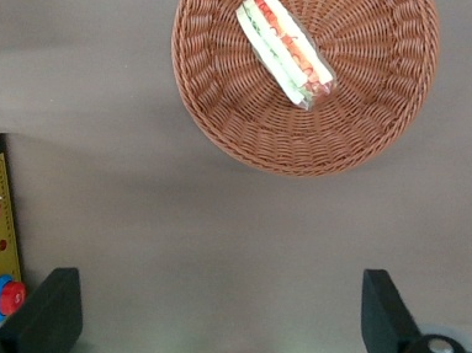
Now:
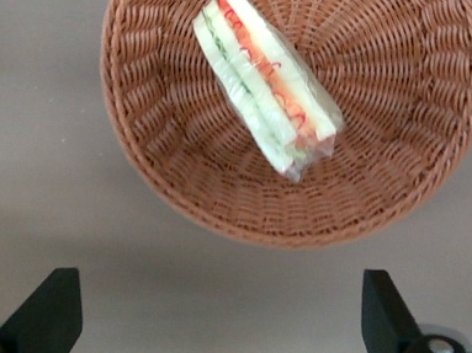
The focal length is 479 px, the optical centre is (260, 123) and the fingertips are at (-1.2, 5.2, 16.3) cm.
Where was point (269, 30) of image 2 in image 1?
[289, 15]
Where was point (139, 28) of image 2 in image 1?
[199, 14]
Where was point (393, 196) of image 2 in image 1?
[370, 140]
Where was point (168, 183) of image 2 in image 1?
[212, 124]
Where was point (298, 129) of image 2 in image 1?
[308, 76]
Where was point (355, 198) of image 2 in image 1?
[343, 143]
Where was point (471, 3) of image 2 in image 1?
[424, 4]
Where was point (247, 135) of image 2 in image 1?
[268, 95]
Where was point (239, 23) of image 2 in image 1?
[269, 12]
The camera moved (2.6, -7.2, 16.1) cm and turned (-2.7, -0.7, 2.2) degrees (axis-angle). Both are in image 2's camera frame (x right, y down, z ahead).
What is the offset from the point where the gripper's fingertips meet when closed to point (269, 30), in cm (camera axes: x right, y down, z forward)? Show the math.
In image 1: (289, 15)
Lens distortion: small
Without the rotation = (289, 15) rotated by (2.7, 0.7, -2.2) degrees = (291, -10)
Shift in y = -10 - 30 = -40 px
Pixels from centre = -10 - 123 = -133 px
Depth = (focal length × move down - pixels from centre × move ahead) / shift = (479 × (-7.2) - (-133) × 16.1) / (-40) = (-3448.8 - (-2141.3)) / (-40) = -1307.5 / (-40) = 32.7 cm
Right of the camera = (x - centre x) × depth / focal length = (269 - 260) × 32.7 / 479 = 0.6 cm
Down from the camera = (y - centre y) × depth / focal length = (30 - 123) × 32.7 / 479 = -6.3 cm
Offset = (right, down, depth) - fingertips = (0.6, -6.3, 32.7) - (-1.2, 5.2, 16.3) = (1.8, -11.5, 16.4) cm
Would closing now pinch that exact spot? no
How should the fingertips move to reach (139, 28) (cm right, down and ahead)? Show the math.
In image 1: (199, 14)
Lens distortion: small
Without the rotation = (199, 14) rotated by (2.7, 0.7, -2.2) degrees = (200, -7)
Shift in x = 200 - 139 = 61 px
Pixels from centre = 200 - 260 = -60 px
Depth = (focal length × move right - pixels from centre × move ahead) / shift = (479 × 2.6 - (-60) × 16.1) / 61 = (1245.4 - (-966)) / 61 = 2211.4 / 61 = 36.3 cm
Right of the camera = (x - centre x) × depth / focal length = (139 - 260) × 36.3 / 479 = -9.2 cm
Down from the camera = (y - centre y) × depth / focal length = (28 - 123) × 36.3 / 479 = -7.2 cm
Offset = (right, down, depth) - fingertips = (-9.2, -7.2, 36.3) - (-1.2, 5.2, 16.3) = (-8.0, -12.4, 20.0) cm
Would closing now pinch that exact spot? no
